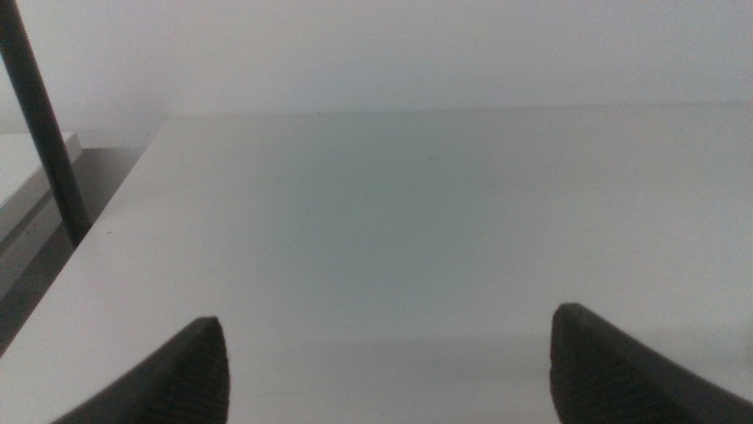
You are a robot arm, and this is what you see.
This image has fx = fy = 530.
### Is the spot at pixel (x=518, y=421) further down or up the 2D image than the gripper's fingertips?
down

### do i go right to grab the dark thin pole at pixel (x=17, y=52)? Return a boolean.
false

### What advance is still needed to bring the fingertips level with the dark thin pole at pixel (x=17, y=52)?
30.0 cm

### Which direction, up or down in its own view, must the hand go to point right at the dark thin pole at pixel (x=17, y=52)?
up

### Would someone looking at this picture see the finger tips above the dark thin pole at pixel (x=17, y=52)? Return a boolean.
false

